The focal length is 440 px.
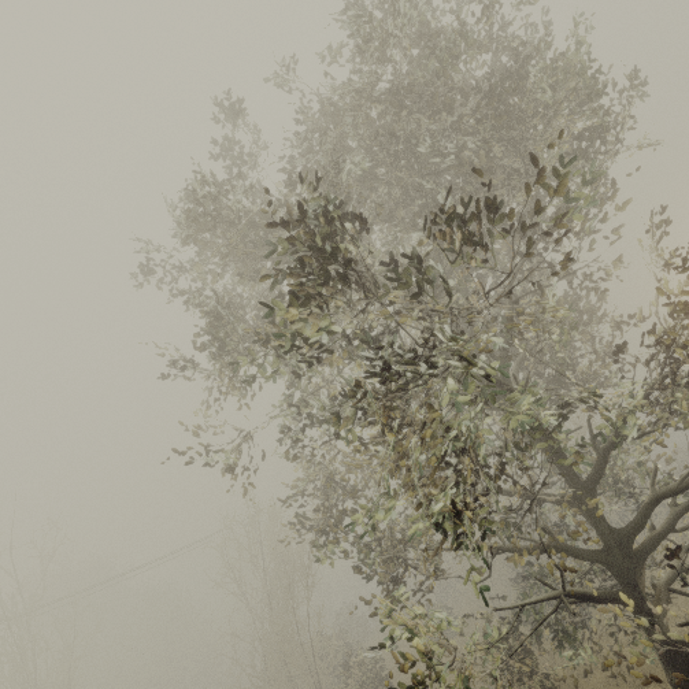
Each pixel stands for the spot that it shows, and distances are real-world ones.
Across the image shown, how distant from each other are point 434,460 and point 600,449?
5.12 metres

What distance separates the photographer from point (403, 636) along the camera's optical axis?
18.0 feet

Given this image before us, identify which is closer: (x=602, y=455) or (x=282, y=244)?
(x=282, y=244)

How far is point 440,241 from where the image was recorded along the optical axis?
9122 millimetres

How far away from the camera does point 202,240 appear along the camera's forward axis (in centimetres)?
905

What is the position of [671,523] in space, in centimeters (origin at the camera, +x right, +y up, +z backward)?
(584, -317, -763)

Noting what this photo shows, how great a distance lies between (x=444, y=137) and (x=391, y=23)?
2.05 m

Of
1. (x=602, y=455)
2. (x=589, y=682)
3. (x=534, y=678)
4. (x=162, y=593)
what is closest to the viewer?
(x=602, y=455)

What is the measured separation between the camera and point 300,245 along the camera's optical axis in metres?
4.58

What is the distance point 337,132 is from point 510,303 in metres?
4.90

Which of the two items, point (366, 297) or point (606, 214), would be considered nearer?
point (366, 297)

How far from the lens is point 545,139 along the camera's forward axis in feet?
24.6

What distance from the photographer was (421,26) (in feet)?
28.5

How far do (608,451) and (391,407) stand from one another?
510cm

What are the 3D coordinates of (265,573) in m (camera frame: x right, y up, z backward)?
(-3.97, -11.56, -22.54)

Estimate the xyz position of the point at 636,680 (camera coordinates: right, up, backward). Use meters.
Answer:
(7.46, -8.53, -11.00)

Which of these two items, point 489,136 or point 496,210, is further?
point 489,136

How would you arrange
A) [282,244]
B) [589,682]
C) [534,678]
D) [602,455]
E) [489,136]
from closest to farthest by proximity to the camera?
[282,244]
[489,136]
[602,455]
[534,678]
[589,682]

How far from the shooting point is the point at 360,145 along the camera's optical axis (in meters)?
8.74

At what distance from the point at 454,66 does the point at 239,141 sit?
188 inches
